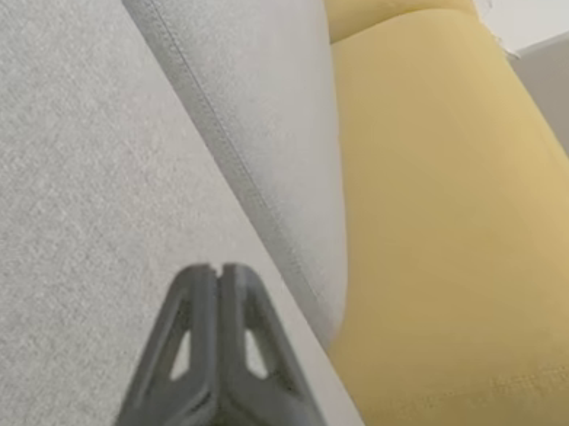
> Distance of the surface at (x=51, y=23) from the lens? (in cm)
approx. 30 centimetres
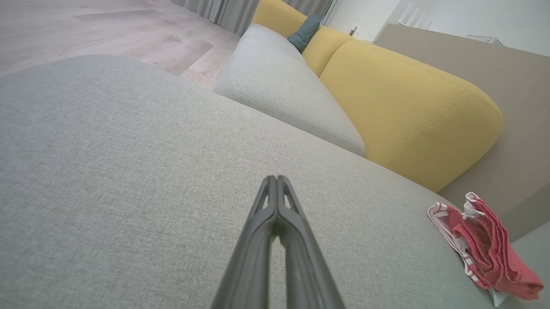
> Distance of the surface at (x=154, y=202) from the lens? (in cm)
approx. 18 centimetres
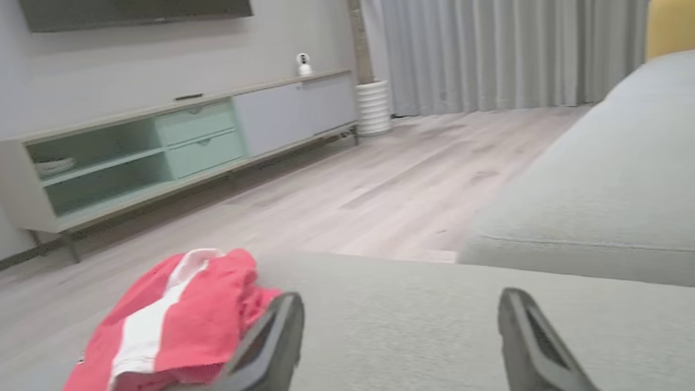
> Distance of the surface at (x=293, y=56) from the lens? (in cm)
approx. 342 centimetres
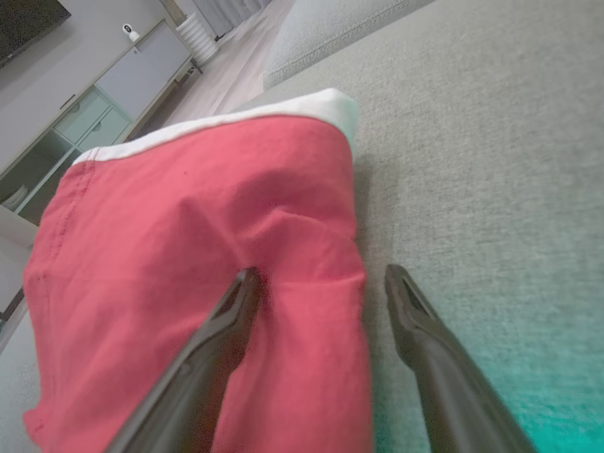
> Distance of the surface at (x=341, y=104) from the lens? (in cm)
approx. 13 centimetres
